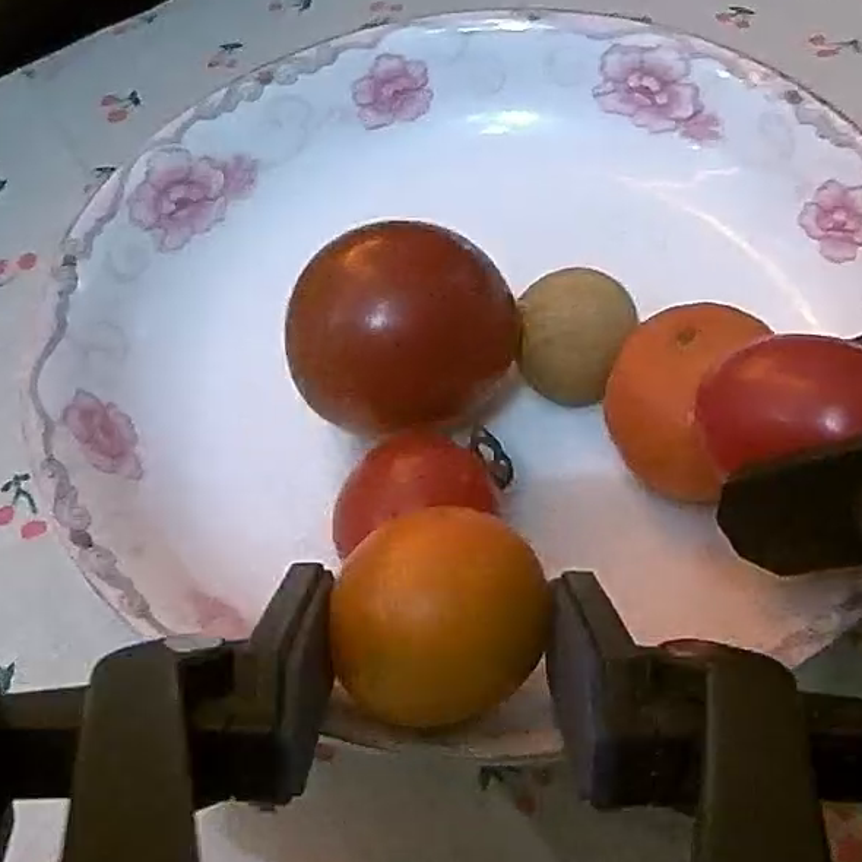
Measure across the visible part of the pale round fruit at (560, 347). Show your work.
Physical size ≈ 2.6 cm
Opposite edges: (538, 393), (597, 271)
Apparent size = √((597 - 538)² + (393 - 271)²) = 136 px
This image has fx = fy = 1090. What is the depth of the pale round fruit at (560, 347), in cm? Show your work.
Depth = focal length × physical size / apparent size = 1090 × 2.6 / 136 = 20.8 cm
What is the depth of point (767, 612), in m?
0.173
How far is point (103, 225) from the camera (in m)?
0.227
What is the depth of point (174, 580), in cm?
17.9
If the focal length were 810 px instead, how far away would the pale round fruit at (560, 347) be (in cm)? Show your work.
Depth = focal length × physical size / apparent size = 810 × 2.6 / 136 = 15.5 cm
